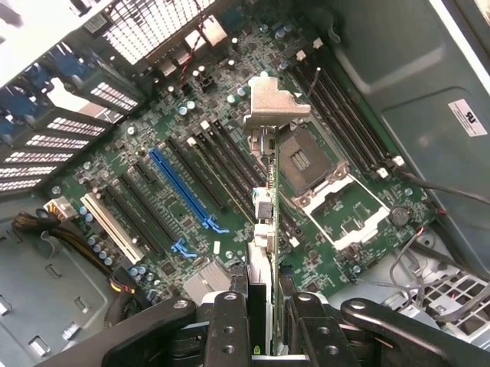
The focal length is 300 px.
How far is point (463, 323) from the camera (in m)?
0.28
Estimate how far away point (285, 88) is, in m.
0.31
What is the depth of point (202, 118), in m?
0.31
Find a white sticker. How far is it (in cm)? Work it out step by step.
Location: (467, 116)
Endpoints: (455, 101), (479, 135)
Size in pixels = √((479 − 455)² + (135 − 101)²) = 42 px
Real size ≈ 3.0 cm
Distance = focal length × real size / size in pixels = 300 × 3.0 / 42 = 21.4 cm
